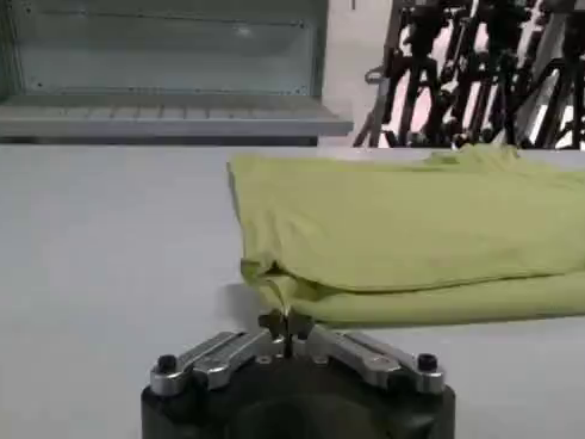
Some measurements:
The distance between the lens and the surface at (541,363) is twenty-two centimetres.
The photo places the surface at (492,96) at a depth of one hundred thirty-eight centimetres.
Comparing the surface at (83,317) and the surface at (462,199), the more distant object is the surface at (462,199).
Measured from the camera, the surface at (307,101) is one hundred twenty-two centimetres away.
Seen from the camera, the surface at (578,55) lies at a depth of one hundred thirty centimetres.
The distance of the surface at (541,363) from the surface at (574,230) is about twenty-one centimetres.
